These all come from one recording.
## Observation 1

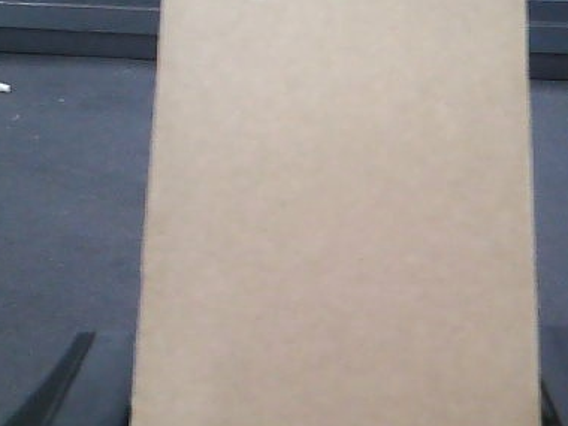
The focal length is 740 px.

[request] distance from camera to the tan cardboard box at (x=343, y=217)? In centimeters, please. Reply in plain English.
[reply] Roughly 8.9 centimeters.
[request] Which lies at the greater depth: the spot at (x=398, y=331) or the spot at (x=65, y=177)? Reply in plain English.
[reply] The spot at (x=65, y=177) is further away.
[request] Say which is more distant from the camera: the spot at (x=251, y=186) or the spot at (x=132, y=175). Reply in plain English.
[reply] The farther one is the spot at (x=132, y=175).
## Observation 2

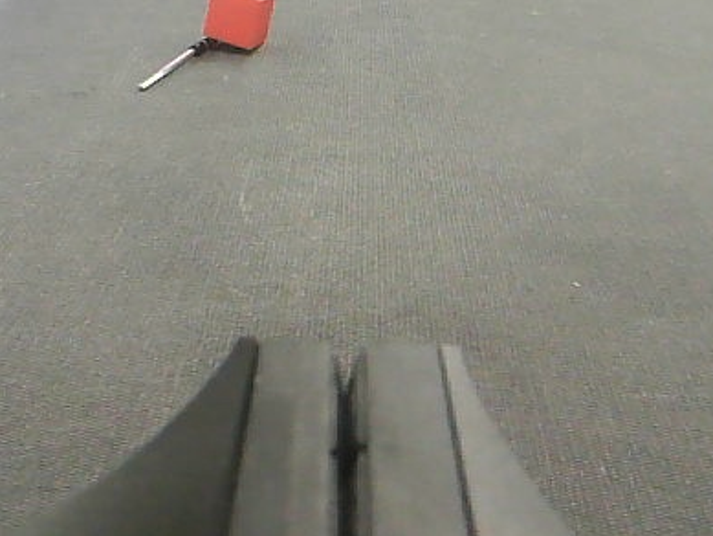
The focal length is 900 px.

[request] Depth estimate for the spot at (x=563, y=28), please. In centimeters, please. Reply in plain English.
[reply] Estimated at 69.9 centimeters.
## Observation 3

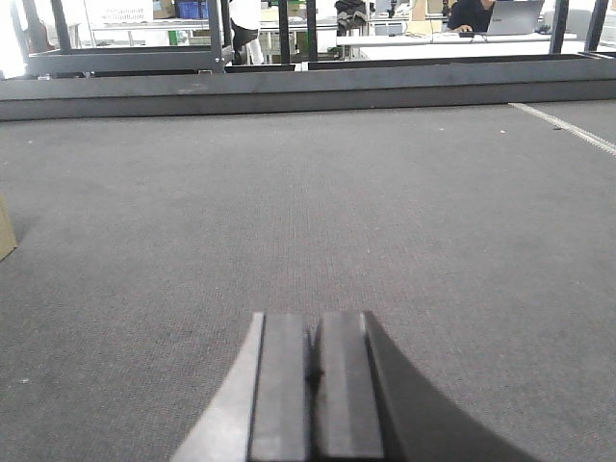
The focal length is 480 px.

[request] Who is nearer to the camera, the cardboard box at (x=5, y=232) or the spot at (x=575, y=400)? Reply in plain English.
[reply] Going with the spot at (x=575, y=400).
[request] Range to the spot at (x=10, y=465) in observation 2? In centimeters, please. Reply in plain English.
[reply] Around 27.2 centimeters.
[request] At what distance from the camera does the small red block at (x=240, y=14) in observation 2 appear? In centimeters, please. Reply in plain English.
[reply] Its depth is about 58.5 centimeters.
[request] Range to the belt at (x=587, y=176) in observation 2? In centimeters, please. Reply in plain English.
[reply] Roughly 47.0 centimeters.
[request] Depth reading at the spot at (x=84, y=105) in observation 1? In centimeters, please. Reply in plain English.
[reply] Depth: 99.8 centimeters.
